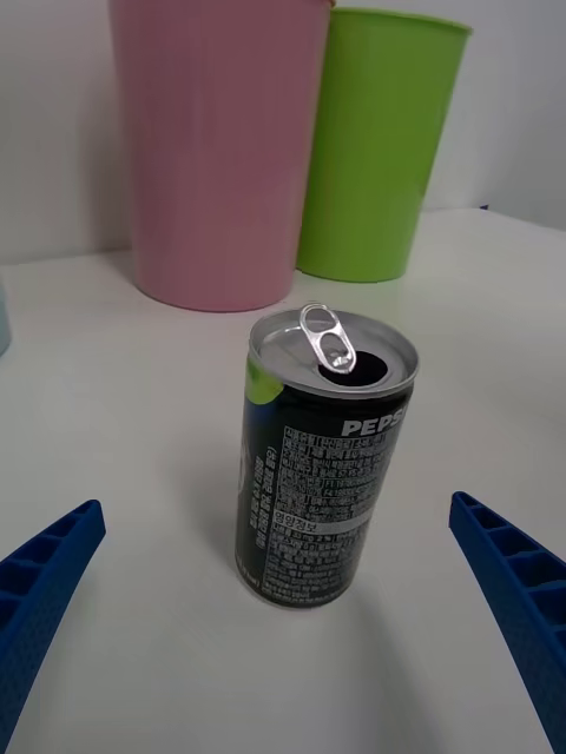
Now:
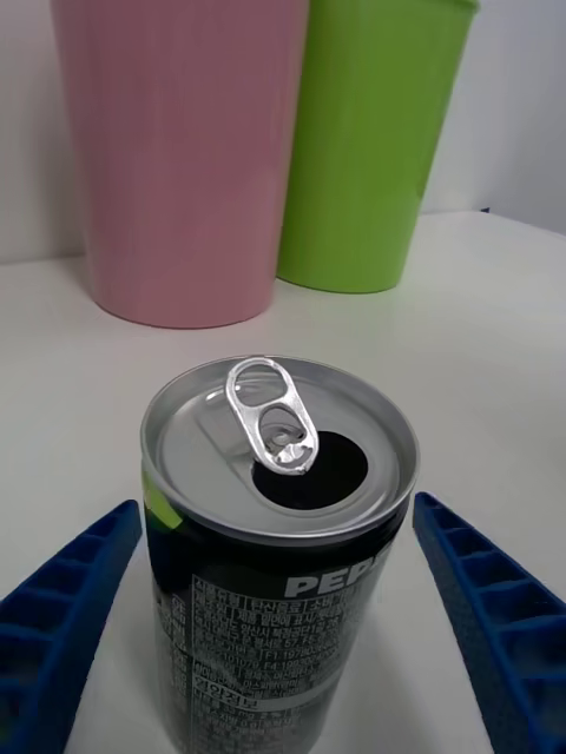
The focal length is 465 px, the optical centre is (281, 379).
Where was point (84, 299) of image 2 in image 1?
[130, 287]
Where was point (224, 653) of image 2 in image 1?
[299, 485]
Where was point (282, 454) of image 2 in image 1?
[334, 362]
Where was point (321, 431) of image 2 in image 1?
[357, 351]
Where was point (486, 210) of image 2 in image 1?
[485, 207]
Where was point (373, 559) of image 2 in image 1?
[392, 416]
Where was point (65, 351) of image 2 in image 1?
[122, 329]
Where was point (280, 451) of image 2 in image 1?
[333, 360]
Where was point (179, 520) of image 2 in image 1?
[281, 389]
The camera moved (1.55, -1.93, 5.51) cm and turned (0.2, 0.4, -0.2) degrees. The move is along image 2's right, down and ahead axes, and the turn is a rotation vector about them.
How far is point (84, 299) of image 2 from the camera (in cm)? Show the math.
Match in image 1: (130, 287)
Lens distortion: small
Without the rotation = (130, 287) rotated by (-0.2, -0.4, 0.2) degrees = (127, 288)
Disparity in x = 127 - 84 = 43 px
Pixels from centre = 127 - 281 = -154 px
Depth = (focal length * move right - pixels from centre * move ahead) / disparity = (465 * 1.55 - (-154) * 5.51) / 43 = (720.75 - (-848.54)) / 43 = 1569.29 / 43 = 36.5 cm
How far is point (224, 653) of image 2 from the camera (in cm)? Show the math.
Match in image 1: (299, 485)
Lens distortion: small
Without the rotation = (299, 485) rotated by (-0.2, -0.4, 0.2) degrees = (295, 487)
Disparity in y = 487 - 653 = -166 px
Pixels from centre = 487 - 379 = 108 px
Depth = (focal length * move down - pixels from centre * move ahead) / disparity = (465 * (-1.93) - 108 * 5.51) / (-166) = (-897.45 - 595.08) / (-166) = -1492.53 / (-166) = 9.0 cm
